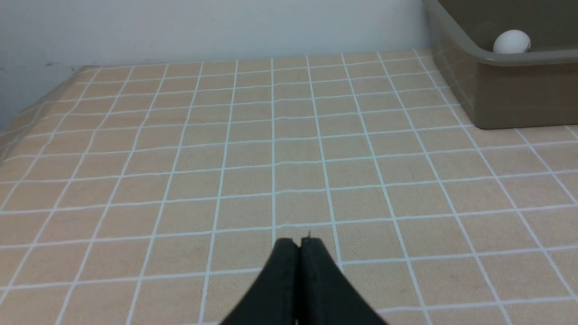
camera to the box at 505,90 distance pls
(Unit: metres) Use a full sentence.
=> Looking through the camera, the box at 505,90 is about 0.358 m away.
Which is nearer in depth, the surface at 196,178 or the surface at 491,286? Use a full sentence.
=> For the surface at 196,178 versus the surface at 491,286, closer to the camera is the surface at 491,286.
From the camera, how far is the surface at 233,21 (metres)? Use a full sentence.
=> Relative to the camera, the surface at 233,21 sits at a depth of 0.543 m.
Given the surface at 54,220 and the surface at 14,34, return the one closer to the camera. Use a full sentence.
=> Of the surface at 54,220 and the surface at 14,34, the shallower in depth is the surface at 54,220.
what's the real distance the surface at 196,178 to the box at 505,90
(Unit: metres) Use a full sentence.
=> The box at 505,90 lies at a distance from the surface at 196,178 of about 0.286 m.
Depth estimate for the surface at 38,160, please. (Unit: metres) Use a full sentence.
=> In camera coordinates, the surface at 38,160 has a depth of 0.411 m.
How far is the surface at 543,299 from where the picture was taken (metres)? Use a full sentence.
=> From where the picture was taken, the surface at 543,299 is about 0.261 m away.
How much distance lies between the surface at 233,21 and the surface at 38,160, point to point (metres)? Use a full sentence.
=> The distance from the surface at 233,21 to the surface at 38,160 is 0.290 m.
